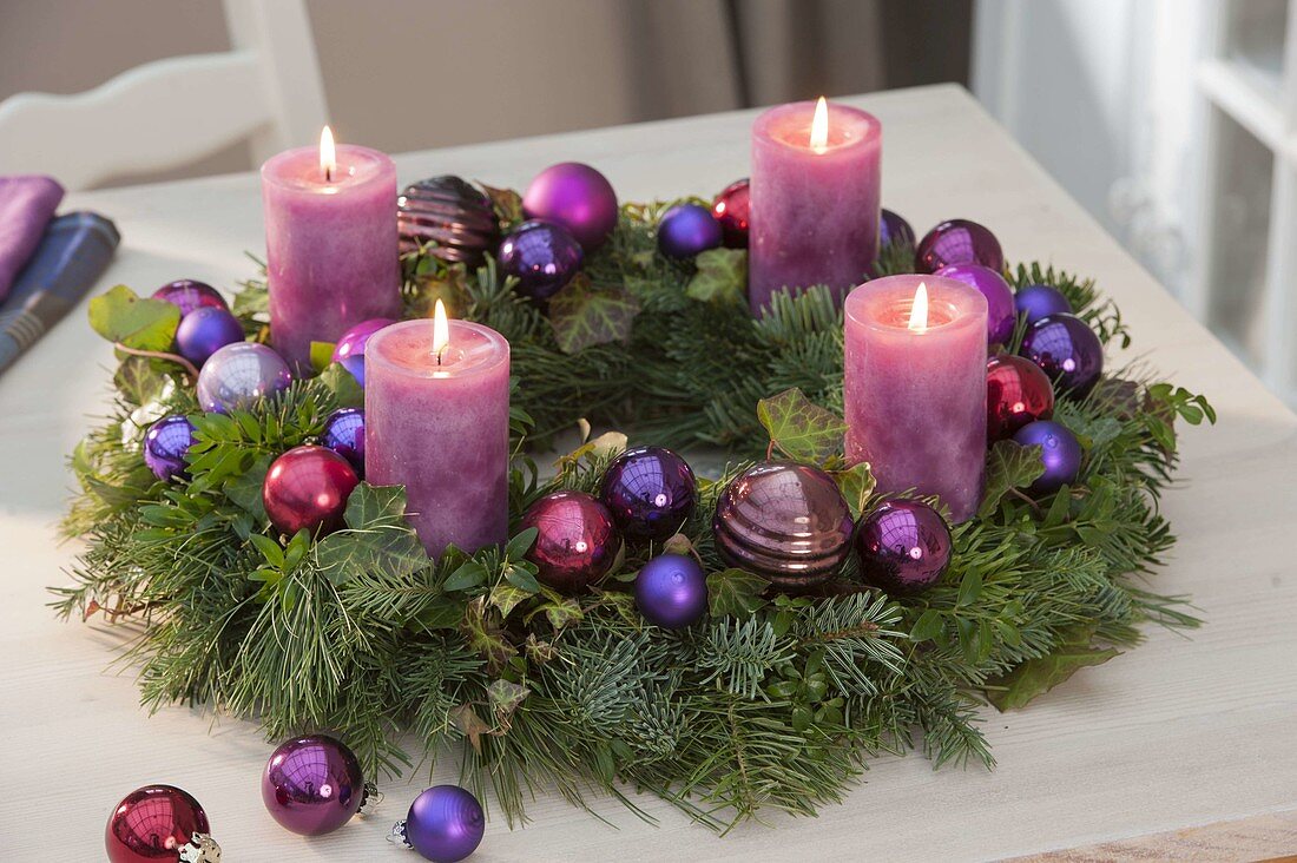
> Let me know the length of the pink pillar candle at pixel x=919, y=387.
I'd guess 10.5 cm.
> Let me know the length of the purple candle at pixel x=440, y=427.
I'd guess 9.6 cm.
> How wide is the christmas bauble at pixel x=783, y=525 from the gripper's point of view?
roughly 5.6 cm
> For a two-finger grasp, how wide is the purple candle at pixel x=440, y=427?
6.0 cm
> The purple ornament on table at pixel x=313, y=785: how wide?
Just about 4.0 cm.
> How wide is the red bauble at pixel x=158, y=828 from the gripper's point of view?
3.9 cm or so.
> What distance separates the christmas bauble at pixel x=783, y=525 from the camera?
Estimated at 90.1 cm.
